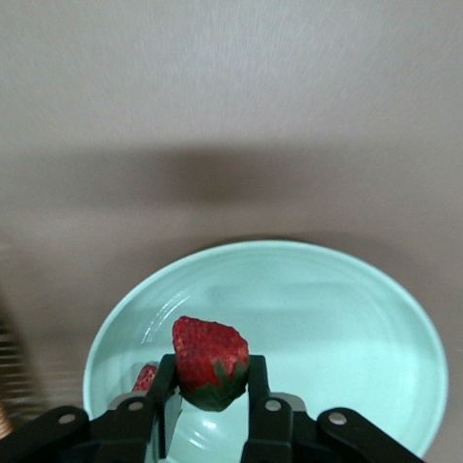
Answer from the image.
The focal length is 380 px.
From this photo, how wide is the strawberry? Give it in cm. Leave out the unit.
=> 2.8
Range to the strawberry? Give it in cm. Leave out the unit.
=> 13.9
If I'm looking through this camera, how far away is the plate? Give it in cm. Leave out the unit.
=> 21.3
